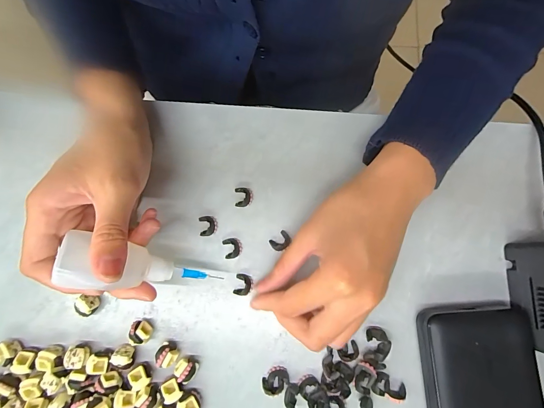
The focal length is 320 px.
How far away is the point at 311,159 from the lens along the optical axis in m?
0.272

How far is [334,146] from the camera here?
0.273 meters

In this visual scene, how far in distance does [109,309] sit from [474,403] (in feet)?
0.883

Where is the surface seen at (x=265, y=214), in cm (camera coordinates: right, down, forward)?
(-0.5, 0.9, 26.3)

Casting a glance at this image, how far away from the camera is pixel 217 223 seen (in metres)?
0.260

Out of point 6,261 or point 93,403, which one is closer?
point 93,403

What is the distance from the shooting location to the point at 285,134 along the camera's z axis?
27.4cm

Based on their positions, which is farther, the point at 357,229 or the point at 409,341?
the point at 409,341

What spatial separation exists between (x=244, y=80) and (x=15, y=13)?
436 mm

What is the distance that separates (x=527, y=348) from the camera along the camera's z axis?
225 millimetres

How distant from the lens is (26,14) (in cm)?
49.5

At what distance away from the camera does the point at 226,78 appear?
0.300m

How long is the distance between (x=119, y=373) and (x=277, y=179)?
18.9cm

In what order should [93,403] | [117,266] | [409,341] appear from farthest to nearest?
[409,341], [93,403], [117,266]

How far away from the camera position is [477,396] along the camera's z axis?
0.217m

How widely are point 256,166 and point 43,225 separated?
15.2 cm

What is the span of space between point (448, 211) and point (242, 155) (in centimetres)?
17.6

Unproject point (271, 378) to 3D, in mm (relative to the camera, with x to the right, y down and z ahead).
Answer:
(-1, 130, 238)

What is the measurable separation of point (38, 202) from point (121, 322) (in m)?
0.110

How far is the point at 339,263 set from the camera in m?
0.189

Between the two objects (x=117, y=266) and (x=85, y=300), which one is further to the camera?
(x=85, y=300)

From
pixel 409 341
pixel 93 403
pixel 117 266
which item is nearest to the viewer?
pixel 117 266

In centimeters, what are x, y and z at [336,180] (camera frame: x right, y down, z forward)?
(5.4, -2.0, 26.9)
